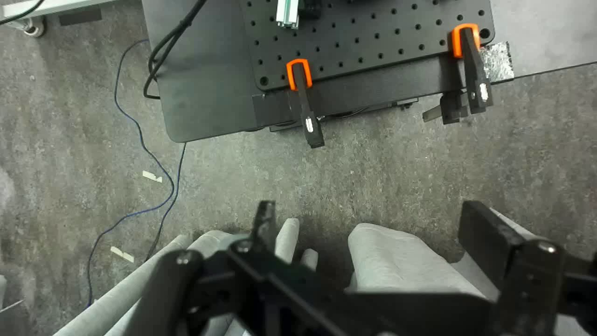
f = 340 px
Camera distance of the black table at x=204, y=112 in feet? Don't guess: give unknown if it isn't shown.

1.6 ft.

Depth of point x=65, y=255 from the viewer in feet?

5.7 ft.

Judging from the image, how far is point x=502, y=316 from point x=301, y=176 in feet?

4.8 ft.

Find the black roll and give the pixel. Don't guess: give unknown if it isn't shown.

unknown

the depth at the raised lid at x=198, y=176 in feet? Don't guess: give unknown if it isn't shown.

unknown

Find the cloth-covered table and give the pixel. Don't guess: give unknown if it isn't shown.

unknown

